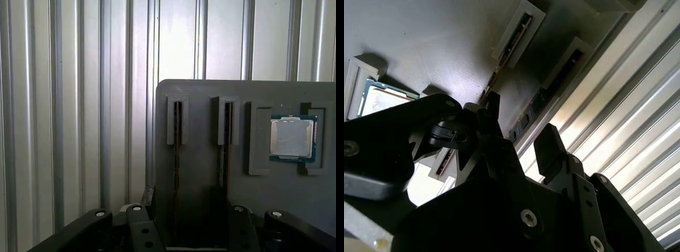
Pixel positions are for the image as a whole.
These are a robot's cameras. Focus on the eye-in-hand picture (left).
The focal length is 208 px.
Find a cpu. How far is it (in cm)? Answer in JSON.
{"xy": [292, 137], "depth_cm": 16.2}
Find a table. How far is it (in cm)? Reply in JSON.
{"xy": [63, 104], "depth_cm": 17.2}
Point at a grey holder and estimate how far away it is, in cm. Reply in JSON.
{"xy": [199, 97], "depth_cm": 16.7}
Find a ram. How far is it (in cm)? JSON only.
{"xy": [177, 157], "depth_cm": 16.8}
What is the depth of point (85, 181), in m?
0.177
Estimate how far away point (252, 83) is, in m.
0.167
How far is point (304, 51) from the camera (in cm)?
17.3
